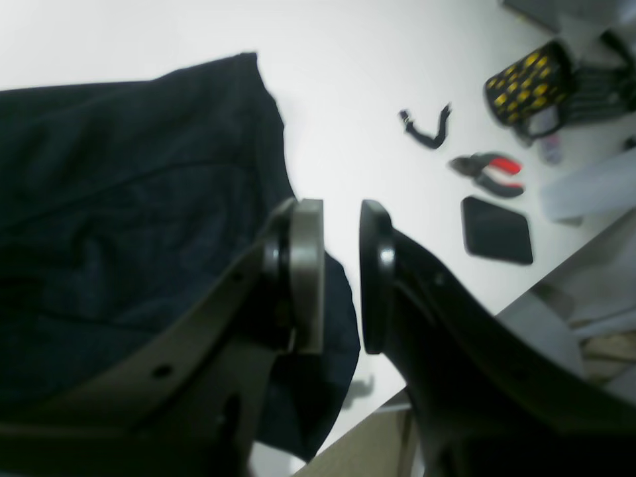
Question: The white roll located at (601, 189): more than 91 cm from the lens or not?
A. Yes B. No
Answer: B

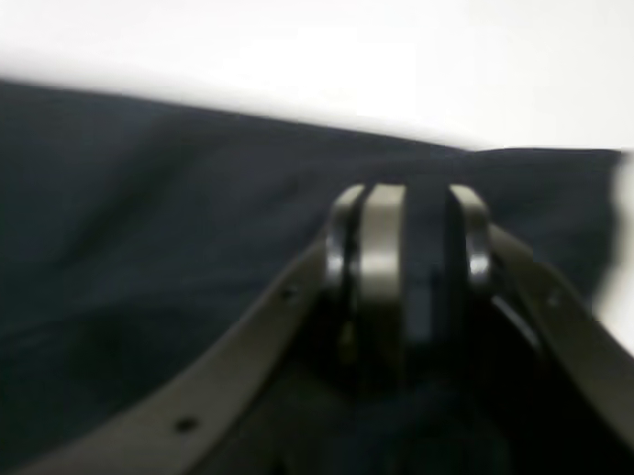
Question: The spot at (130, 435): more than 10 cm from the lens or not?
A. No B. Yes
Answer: A

